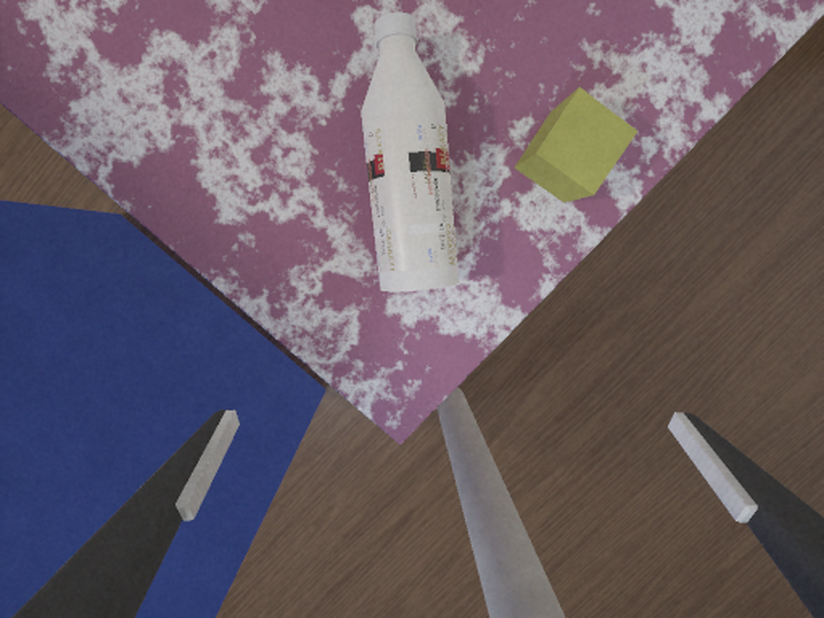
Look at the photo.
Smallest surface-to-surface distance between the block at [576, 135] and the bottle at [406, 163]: 59 mm
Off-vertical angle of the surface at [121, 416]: 0 degrees
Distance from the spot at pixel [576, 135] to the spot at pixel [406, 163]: 123 mm
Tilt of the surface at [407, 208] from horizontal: 8 degrees
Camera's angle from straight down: 9 degrees
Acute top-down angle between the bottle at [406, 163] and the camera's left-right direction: 85 degrees
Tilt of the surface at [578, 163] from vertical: 90 degrees
